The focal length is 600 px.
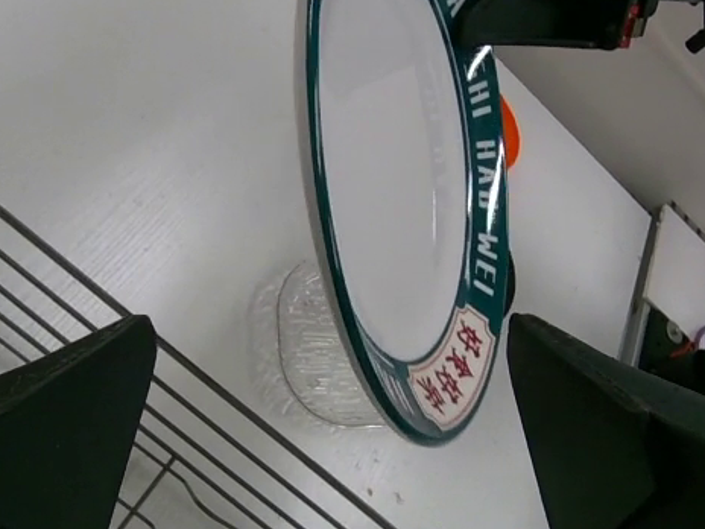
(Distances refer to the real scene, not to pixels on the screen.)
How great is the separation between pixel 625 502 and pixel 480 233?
197mm

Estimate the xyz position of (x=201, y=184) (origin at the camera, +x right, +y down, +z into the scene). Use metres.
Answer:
(-0.123, -0.065, 0.483)

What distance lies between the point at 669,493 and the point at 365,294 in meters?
0.133

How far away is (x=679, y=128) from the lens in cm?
78.2

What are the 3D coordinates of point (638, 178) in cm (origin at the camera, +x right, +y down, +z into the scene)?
(41.4, -12.4, 85.7)

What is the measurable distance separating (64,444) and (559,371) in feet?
0.300

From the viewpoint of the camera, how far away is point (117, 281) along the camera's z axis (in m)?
0.419

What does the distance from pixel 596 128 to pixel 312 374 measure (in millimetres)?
586

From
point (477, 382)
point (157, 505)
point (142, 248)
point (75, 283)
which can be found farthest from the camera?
point (142, 248)

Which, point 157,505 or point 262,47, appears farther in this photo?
point 262,47

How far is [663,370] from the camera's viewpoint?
678 mm

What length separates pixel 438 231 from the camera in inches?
10.09

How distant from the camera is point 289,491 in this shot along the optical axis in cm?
42.7

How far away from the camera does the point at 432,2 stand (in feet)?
0.784

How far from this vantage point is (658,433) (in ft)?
0.254

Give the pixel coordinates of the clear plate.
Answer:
(290, 351)

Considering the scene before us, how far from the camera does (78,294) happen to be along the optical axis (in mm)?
404

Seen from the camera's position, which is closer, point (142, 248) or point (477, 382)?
point (477, 382)
